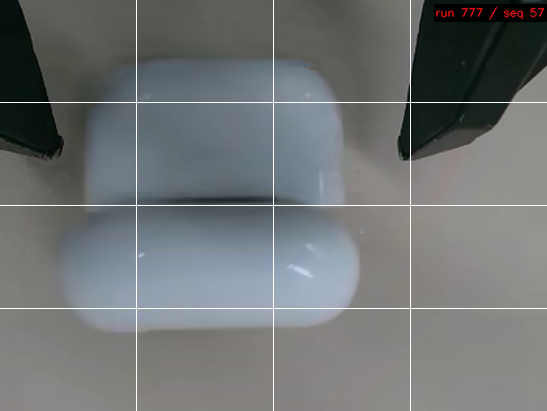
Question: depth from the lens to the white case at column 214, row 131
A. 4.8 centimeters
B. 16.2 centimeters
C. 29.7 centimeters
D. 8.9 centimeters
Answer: D

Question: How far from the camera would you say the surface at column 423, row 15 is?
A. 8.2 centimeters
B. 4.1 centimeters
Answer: A

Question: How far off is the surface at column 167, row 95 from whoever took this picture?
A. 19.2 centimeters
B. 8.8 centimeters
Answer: B

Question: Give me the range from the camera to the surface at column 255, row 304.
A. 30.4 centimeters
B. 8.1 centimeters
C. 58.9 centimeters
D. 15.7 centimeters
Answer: B

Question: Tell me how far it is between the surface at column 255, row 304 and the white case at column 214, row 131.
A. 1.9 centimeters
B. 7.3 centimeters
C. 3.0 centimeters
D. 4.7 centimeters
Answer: C

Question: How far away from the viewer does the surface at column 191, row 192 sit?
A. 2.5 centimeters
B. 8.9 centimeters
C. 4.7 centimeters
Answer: B

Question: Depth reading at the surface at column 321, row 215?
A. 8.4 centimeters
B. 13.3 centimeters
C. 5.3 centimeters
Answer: A

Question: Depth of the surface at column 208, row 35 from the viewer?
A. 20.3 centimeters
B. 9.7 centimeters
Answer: B

